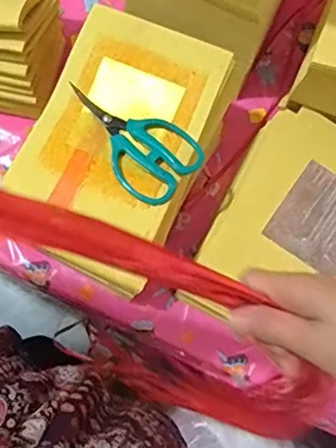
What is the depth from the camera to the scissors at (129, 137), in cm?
56.6
